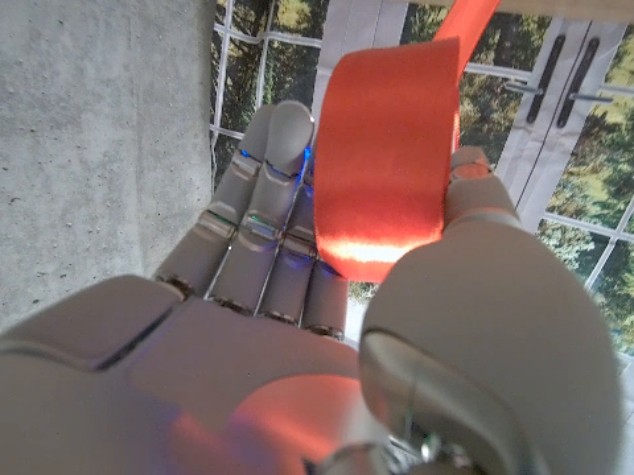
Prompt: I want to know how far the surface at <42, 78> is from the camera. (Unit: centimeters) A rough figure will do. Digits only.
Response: 48

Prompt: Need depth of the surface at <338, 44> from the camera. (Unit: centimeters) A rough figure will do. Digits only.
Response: 60

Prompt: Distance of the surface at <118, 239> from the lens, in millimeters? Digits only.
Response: 672

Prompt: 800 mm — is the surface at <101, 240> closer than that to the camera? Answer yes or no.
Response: Yes

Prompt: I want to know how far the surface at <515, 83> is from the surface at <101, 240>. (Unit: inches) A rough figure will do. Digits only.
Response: 34

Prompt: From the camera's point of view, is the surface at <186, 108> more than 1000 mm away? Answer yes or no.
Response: No

